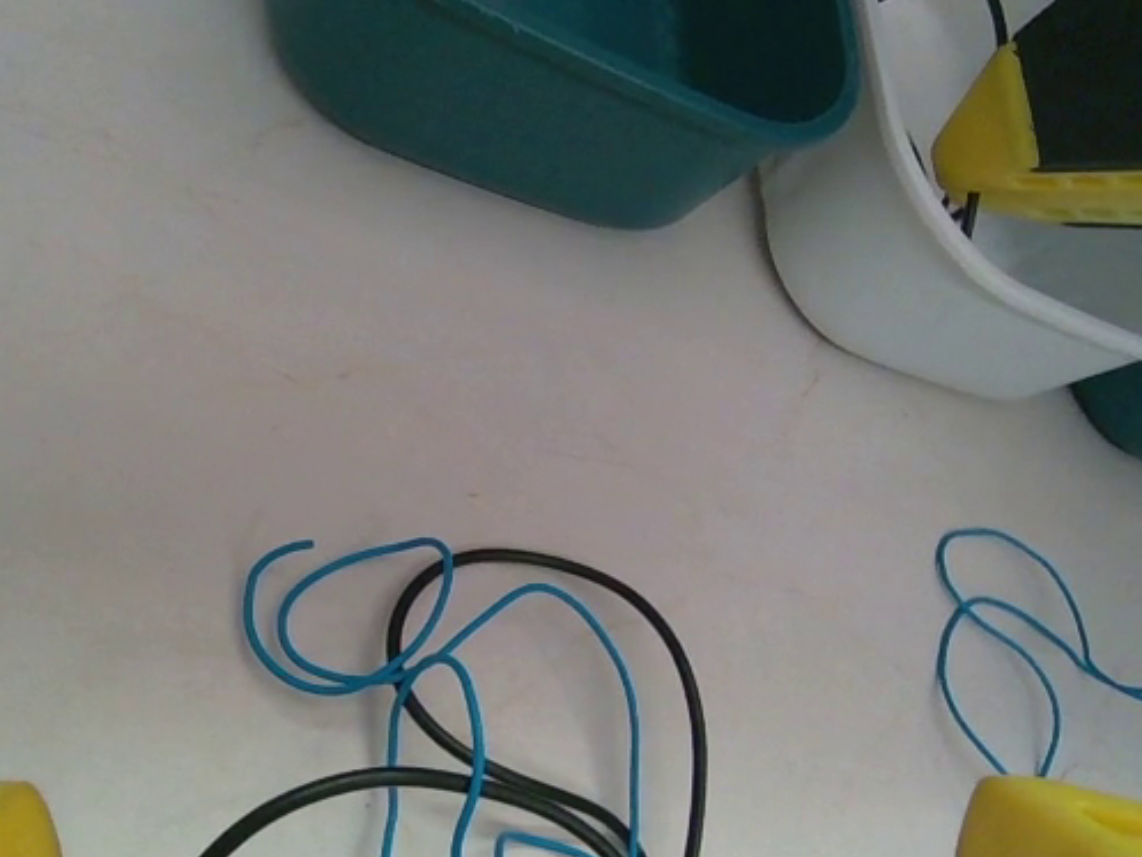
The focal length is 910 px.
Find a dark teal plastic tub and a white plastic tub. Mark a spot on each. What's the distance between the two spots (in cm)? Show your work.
Dark teal plastic tub: pixel (593, 79), depth ≈ 20.0 cm
White plastic tub: pixel (1028, 309), depth ≈ 25.8 cm
Gap across the image ≈ 13.7 cm
Depth gap = 25.8 - 20.0 = 5.8 cm
Distance = √(gap across the image² + depth gap²) = √(13.7² + 5.8²) = 14.9 cm
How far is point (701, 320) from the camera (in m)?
0.282
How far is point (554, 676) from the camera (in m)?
0.215
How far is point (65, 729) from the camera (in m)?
0.163
